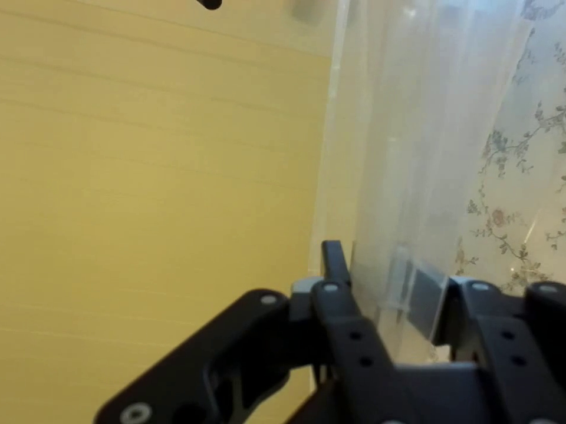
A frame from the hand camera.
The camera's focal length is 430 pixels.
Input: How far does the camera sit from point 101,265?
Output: About 98.3 centimetres.
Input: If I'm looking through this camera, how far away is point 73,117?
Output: About 84.0 centimetres.
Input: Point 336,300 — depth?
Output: About 12.0 centimetres.
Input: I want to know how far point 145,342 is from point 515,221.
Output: About 88.8 centimetres.
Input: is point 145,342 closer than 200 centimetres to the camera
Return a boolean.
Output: True
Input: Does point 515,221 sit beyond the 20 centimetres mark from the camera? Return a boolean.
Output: True
